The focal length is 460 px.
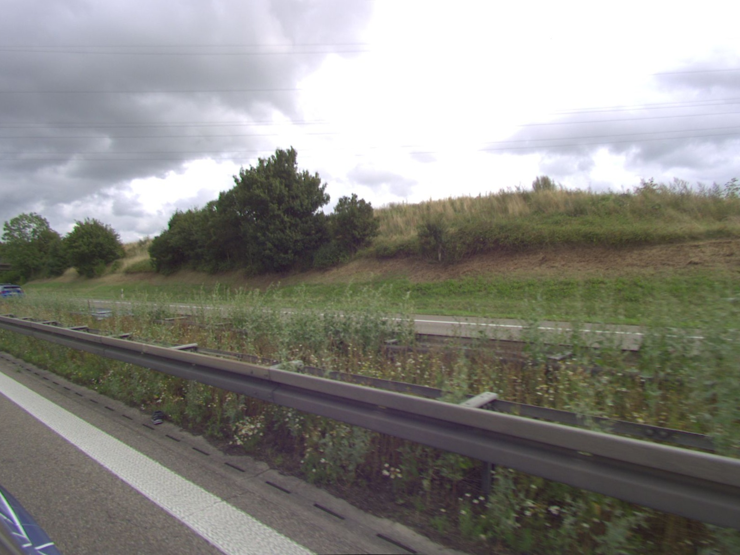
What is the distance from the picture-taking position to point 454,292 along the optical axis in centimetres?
2192

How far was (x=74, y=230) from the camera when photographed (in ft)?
204

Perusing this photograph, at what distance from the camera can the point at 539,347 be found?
461 cm

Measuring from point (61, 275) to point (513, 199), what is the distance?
7648 cm

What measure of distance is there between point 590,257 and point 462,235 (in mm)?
6784

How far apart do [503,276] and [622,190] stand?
9.69 m

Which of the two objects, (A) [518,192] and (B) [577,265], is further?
(A) [518,192]

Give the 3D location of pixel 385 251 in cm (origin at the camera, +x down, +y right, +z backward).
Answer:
(-156, 97, -2812)

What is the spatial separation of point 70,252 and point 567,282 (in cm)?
6458

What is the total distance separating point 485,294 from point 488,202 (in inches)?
491

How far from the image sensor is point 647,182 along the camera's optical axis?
996 inches

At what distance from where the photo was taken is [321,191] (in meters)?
33.1

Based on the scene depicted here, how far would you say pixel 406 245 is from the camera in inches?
1081

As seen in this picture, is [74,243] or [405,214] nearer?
[405,214]

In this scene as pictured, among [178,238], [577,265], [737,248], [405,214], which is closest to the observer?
[737,248]

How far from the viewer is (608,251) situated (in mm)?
19748

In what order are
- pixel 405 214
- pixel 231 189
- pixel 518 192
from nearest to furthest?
pixel 518 192 < pixel 405 214 < pixel 231 189

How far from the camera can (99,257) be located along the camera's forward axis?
62903 mm

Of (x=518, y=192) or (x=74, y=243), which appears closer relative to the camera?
(x=518, y=192)

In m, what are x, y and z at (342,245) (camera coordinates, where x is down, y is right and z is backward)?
(-2.10, -1.83, -30.89)

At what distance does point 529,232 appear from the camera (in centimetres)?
2240

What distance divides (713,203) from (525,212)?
9292 mm

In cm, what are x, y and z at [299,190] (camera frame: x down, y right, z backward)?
(-594, -499, -3242)
